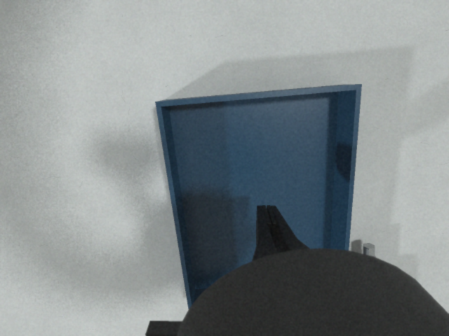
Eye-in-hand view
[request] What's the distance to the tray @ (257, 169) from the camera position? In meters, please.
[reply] Roughly 0.197 m from the viewpoint.
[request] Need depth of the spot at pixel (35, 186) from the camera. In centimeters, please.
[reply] Around 20.1 cm.
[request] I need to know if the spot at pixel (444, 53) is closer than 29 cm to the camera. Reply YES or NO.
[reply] YES
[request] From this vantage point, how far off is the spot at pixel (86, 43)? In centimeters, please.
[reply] It's roughly 17.1 cm from the lens.
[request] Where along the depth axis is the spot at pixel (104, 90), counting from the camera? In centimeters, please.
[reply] I'd say 18.0 cm.
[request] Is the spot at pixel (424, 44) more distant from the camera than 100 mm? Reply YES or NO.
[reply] YES
